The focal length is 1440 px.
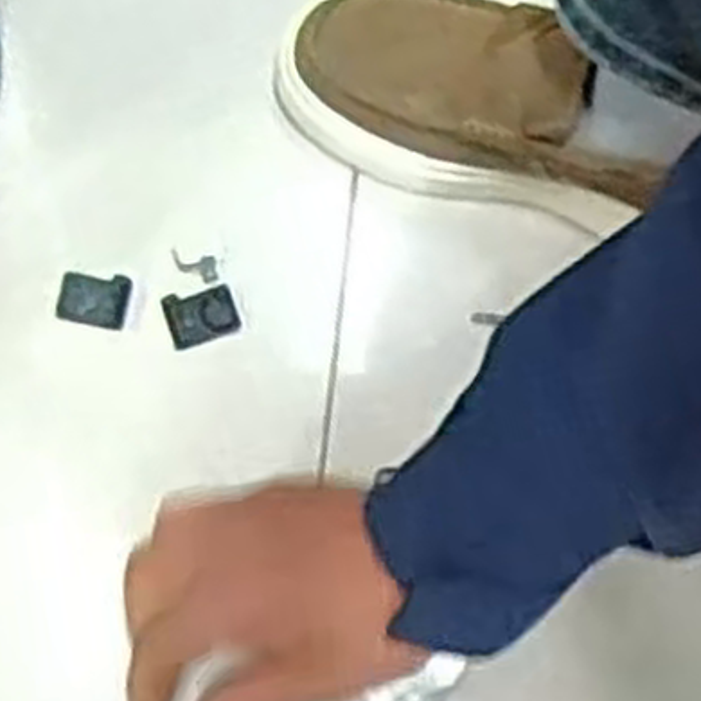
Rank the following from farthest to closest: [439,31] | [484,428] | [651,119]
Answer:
[439,31]
[651,119]
[484,428]

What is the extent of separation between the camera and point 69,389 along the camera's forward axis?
0.71 metres

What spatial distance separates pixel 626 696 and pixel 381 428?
166 mm

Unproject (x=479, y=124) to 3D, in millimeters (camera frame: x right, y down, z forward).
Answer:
(61, -107, 687)

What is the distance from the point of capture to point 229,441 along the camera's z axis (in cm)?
72.0

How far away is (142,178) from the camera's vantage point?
745 millimetres

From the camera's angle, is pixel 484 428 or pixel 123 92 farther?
pixel 123 92

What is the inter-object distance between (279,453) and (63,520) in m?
0.11

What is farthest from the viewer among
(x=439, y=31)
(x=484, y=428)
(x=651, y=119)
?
(x=439, y=31)

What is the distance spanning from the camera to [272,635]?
1.826 feet

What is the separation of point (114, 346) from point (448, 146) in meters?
0.19

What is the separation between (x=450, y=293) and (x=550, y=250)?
5.8cm

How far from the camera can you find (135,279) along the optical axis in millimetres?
722

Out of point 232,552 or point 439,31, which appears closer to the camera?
point 232,552

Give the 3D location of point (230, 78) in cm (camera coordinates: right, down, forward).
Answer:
(-6.5, -14.9, 77.4)

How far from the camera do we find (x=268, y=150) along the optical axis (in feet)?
2.50

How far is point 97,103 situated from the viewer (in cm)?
76.2

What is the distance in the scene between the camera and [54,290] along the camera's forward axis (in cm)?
71.6

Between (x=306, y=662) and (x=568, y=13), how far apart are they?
0.951 feet

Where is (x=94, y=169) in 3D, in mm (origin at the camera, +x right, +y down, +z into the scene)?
(-134, -95, 744)

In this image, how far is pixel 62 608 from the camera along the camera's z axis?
2.227ft

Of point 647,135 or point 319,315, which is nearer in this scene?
point 647,135

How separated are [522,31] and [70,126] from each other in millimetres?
241
